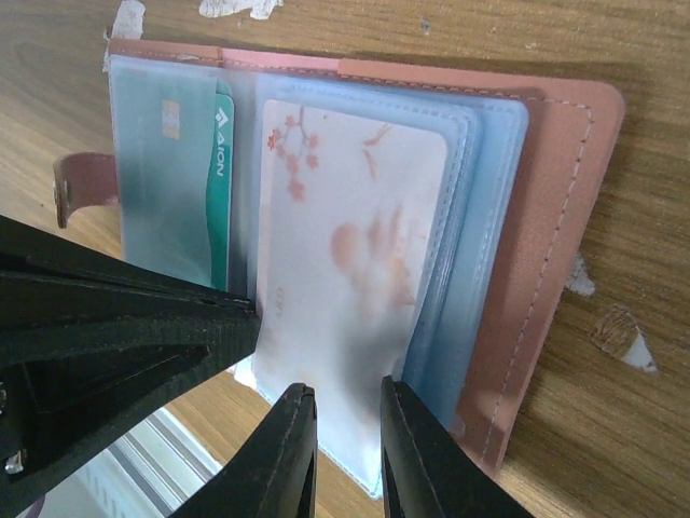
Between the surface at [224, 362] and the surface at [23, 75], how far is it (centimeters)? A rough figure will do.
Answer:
19
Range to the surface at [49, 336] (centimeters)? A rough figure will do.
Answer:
9
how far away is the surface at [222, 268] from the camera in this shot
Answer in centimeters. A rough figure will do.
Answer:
13
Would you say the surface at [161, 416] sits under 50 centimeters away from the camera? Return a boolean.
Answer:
true
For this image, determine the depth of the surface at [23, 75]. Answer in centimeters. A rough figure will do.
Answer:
21
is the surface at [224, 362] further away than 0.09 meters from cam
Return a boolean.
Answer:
true
